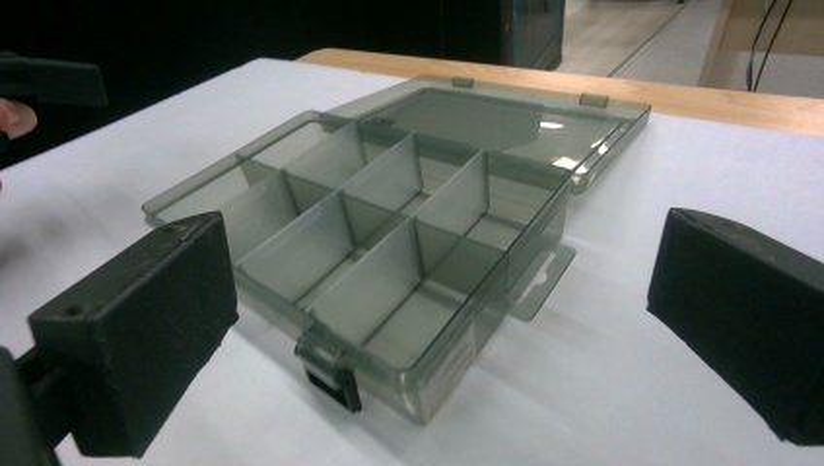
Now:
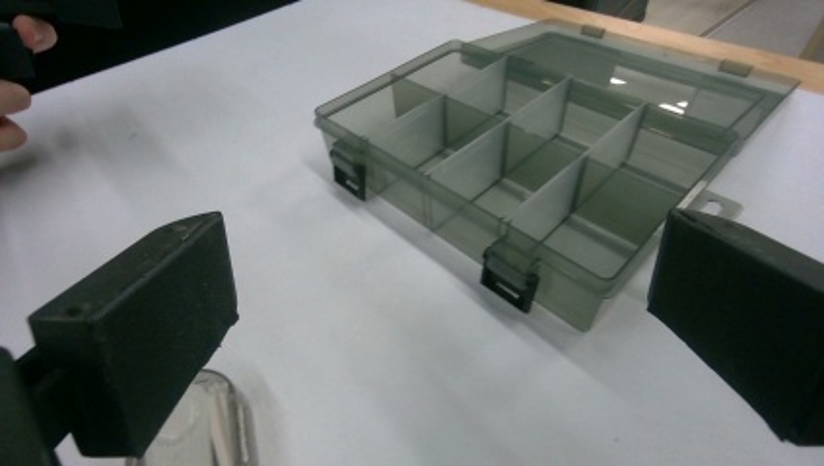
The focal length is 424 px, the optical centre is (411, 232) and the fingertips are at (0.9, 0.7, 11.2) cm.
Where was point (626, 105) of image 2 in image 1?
[469, 155]
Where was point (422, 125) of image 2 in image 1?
[263, 205]
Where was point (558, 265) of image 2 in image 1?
[358, 358]
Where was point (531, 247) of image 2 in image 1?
[334, 339]
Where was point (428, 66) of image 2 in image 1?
[280, 142]
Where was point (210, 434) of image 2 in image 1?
out of view
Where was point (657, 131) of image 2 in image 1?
[504, 175]
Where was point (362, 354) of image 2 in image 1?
out of view
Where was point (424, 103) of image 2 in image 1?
[258, 183]
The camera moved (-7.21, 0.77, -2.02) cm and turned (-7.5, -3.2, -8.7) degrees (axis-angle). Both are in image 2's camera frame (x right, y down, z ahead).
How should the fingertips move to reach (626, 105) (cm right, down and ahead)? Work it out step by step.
In image 1: (469, 155)
Lens distortion: small
Corrected for the turn = (469, 155) rotated by (7.5, 3.2, 8.7) degrees = (511, 107)
Parallax in x = 511 − 626 = -115 px
Pixels from centre = 511 − 411 = 100 px
Depth = (focal length × move right − pixels from centre × move ahead) / parallax = (424 × (-7.21) − 100 × (-2.02)) / (-115) = (-3057.04 − (-202)) / (-115) = -2855.04 / (-115) = 24.8 cm
Right of the camera ≈ 12.7 cm
Down from the camera ≈ -7.5 cm
Offset = (right, down, depth) − fingertips = (12.7, -7.5, 24.8) − (0.9, 0.7, 11.2) = (11.8, -8.2, 13.6) cm
Would closing now pinch that exact spot? no
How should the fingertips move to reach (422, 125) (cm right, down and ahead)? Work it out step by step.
In image 1: (263, 205)
Lens distortion: small
Corrected for the turn = (263, 205) rotated by (7.5, 3.2, 8.7) degrees = (296, 129)
Parallax in x = 296 − 422 = -126 px
Pixels from centre = 296 − 411 = -115 px
Depth = (focal length × move right − pixels from centre × move ahead) / parallax = (424 × (-7.21) − (-115) × (-2.02)) / (-126) = (-3057.04 − 232.3) / (-126) = -3289.34 / (-126) = 26.1 cm
Right of the camera = (x − centre x) × depth / focal length = (422 − 411) × 26.1 / 424 = 0.7 cm
Down from the camera = (y − centre y) × depth / focal length = (125 − 232) × 26.1 / 424 = -6.6 cm
Offset = (right, down, depth) − fingertips = (0.7, -6.6, 26.1) − (0.9, 0.7, 11.2) = (-0.2, -7.3, 14.9) cm
Would closing now pinch that exact spot? no
